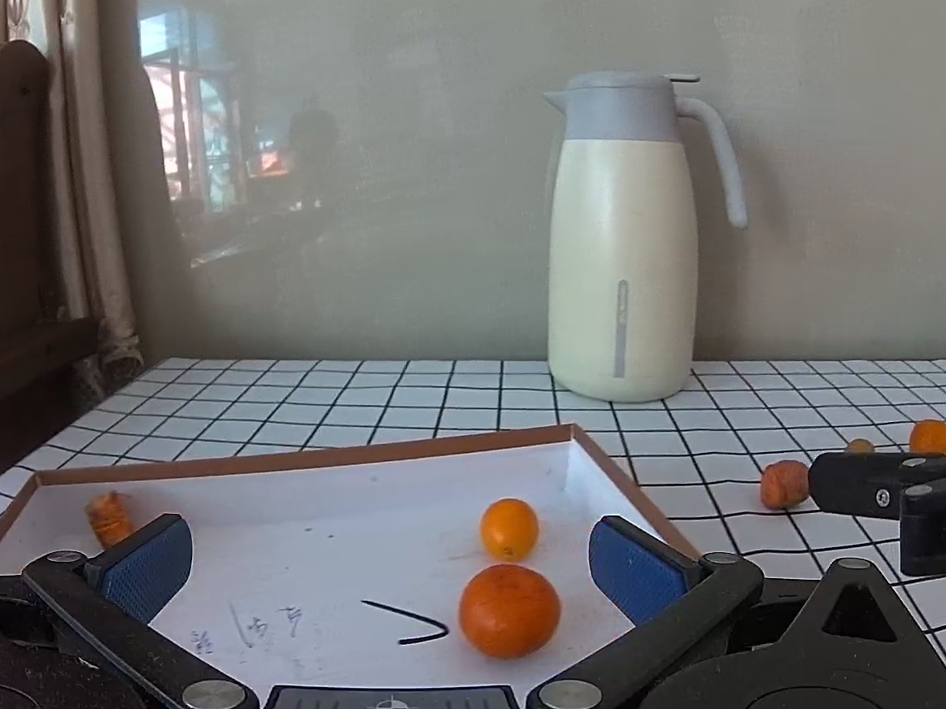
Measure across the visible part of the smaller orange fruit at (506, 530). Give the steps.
True size ≈ 3.1 cm
Edge pixels: (479, 530), (539, 530)
Size in the image = 539 - 479 = 60 px
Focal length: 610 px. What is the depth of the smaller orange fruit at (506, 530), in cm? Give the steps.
Depth = focal length * true size / size in the image = 610 * 3.1 / 60 = 31.5 cm
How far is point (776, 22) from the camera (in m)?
0.461
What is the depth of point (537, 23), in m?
0.520
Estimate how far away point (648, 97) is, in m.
0.410
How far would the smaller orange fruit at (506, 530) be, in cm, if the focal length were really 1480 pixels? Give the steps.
Depth = focal length * true size / size in the image = 1480 * 3.1 / 60 = 76.5 cm
